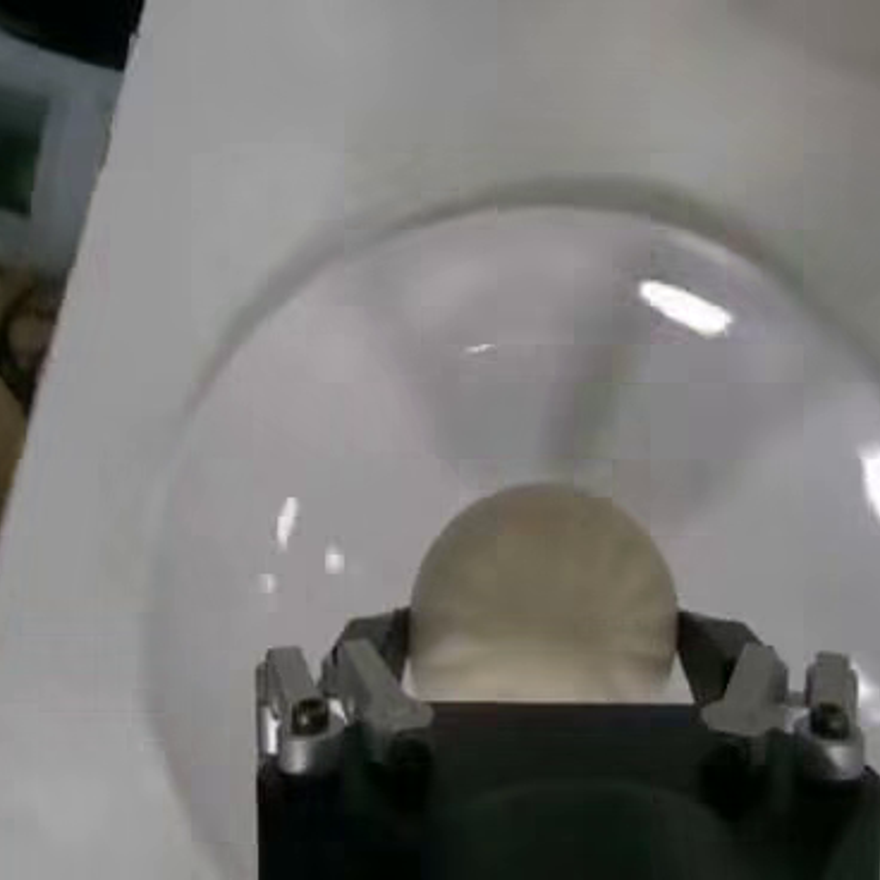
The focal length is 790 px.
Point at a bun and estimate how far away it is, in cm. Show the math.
Location: (544, 596)
Endpoints: (412, 593), (675, 593)
Size in the image = 675 - 412 = 263 px
Physical size ≈ 7.6 cm
Depth = focal length × physical size / size in the image = 790 × 7.6 / 263 = 22.8 cm
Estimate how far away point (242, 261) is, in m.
0.316
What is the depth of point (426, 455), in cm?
32.2
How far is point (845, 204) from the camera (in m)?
0.329
